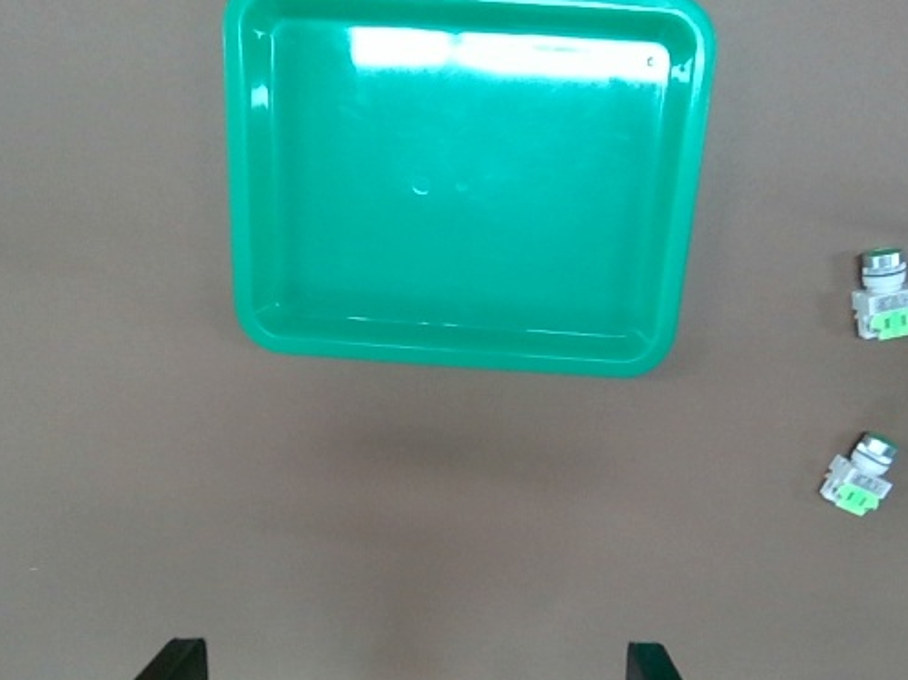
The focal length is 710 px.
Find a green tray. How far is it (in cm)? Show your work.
Pixel: (266, 290)
Edge pixels: (230, 159), (695, 188)
Size in pixels = sqrt((695 - 230)^2 + (188 - 159)^2) = 466 px
Real size ≈ 32.9 cm
Distance from the camera = focal length * real size / size in pixels = 710 * 32.9 / 466 = 50.1 cm
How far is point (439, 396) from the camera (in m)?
0.58
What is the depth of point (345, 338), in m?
0.54
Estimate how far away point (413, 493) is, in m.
0.61
